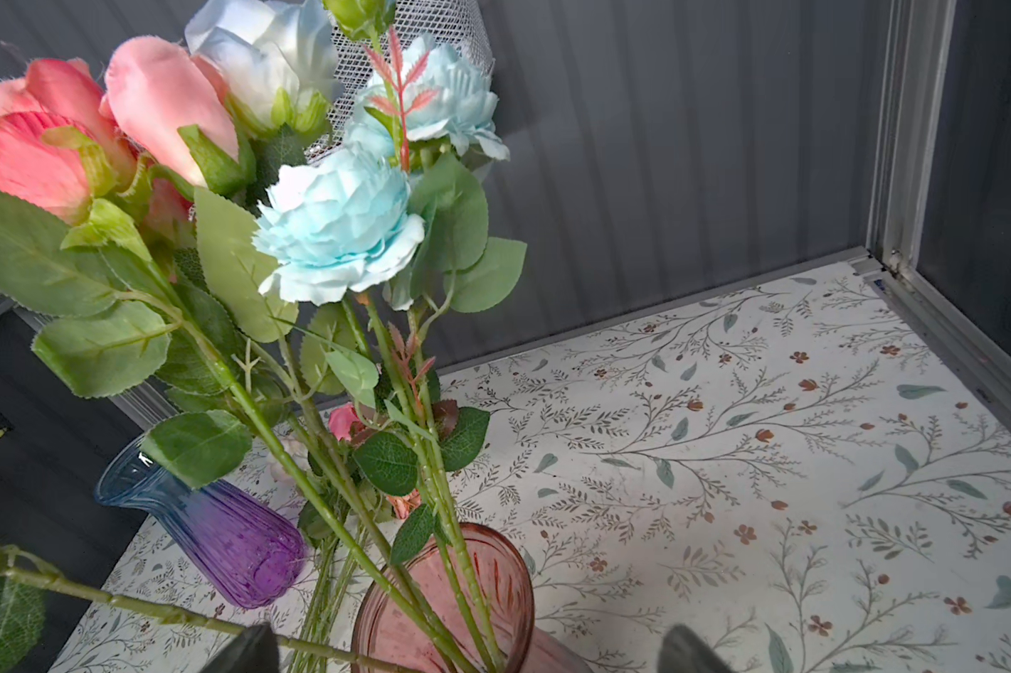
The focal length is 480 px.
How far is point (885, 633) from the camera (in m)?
0.330
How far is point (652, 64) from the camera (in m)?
0.516
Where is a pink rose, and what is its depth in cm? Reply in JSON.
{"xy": [161, 96], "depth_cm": 19.9}
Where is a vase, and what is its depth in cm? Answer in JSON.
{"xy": [247, 548], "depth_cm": 54.5}
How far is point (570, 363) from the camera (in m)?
0.658
